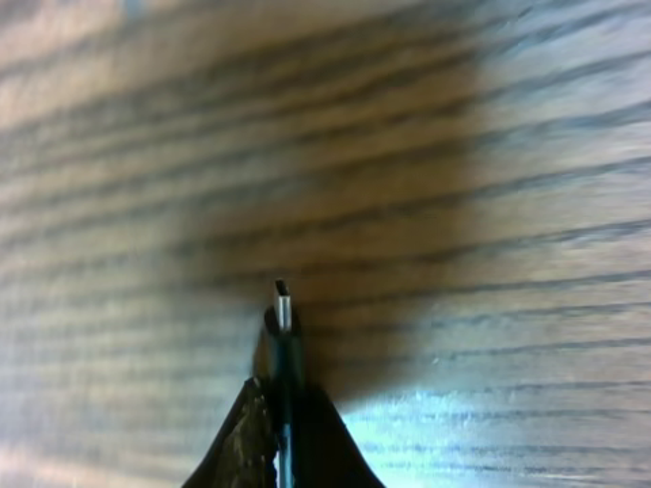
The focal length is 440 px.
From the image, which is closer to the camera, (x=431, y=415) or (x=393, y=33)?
(x=393, y=33)

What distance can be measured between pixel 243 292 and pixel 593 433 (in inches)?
3.06

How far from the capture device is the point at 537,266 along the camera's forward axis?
8.3cm

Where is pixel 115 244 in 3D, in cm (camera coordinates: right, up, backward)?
(-4.4, 0.0, -8.9)

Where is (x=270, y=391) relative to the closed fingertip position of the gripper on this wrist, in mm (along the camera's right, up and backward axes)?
(-5, 4, 4)

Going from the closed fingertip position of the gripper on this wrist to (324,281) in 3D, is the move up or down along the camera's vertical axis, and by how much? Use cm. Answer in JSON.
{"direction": "up", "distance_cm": 2.7}

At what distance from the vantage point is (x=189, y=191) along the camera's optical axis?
3.31 inches

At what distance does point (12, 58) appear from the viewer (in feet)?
0.257

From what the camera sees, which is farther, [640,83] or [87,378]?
[87,378]

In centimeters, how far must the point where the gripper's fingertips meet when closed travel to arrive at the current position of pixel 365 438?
1.9

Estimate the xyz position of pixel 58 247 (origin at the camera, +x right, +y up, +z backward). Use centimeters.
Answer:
(-5.8, -0.1, -9.1)

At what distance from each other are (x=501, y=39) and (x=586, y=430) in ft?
0.258

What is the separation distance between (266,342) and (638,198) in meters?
0.073

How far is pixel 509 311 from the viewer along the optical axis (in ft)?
0.284

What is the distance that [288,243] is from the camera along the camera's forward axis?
0.086m

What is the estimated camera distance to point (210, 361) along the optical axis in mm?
97

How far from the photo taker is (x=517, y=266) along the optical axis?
83 millimetres

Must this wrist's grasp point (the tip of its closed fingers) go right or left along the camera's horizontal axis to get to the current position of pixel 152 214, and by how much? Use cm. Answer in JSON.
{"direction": "left", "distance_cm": 2.8}

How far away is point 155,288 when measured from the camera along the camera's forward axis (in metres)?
0.092

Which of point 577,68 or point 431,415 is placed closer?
point 577,68

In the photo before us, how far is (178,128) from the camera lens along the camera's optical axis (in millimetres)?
80

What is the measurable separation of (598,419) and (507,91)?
69 mm

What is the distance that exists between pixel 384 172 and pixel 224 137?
3.0 centimetres

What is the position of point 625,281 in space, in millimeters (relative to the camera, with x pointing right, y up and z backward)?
(54, -7, -82)

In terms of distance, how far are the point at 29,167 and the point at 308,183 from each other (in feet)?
0.189
